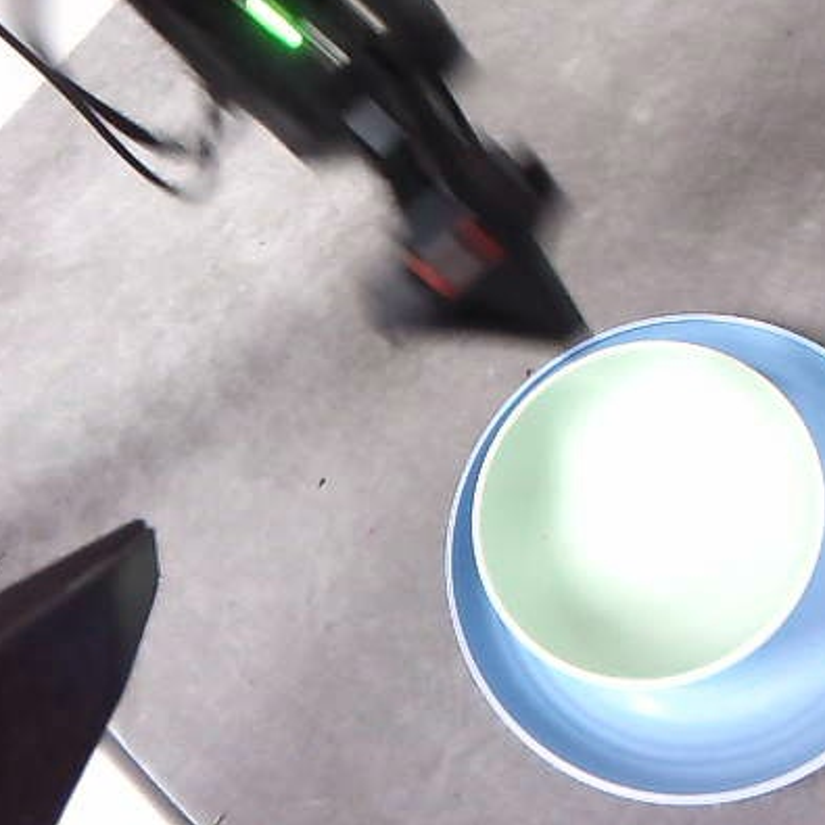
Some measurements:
### Which way — left or right — should the gripper slide to avoid the plate @ (x=775, y=677)?
left

### Looking at this image, is the bowl @ (x=648, y=510) placed to the right or the left of the plate @ (x=775, y=677)?
left

### Which is it in the photo: is the bowl @ (x=648, y=510) up or down from the plate @ (x=775, y=677)?
up

### Would advancing the gripper 40 cm along its pointing direction carry the fingertips beyond the point level with the bowl @ (x=648, y=510)? (Y/N)
Y

### Would the fingertips end up beyond the plate @ (x=775, y=677) if the gripper moved forward exactly 7 cm? (Y/N)
N

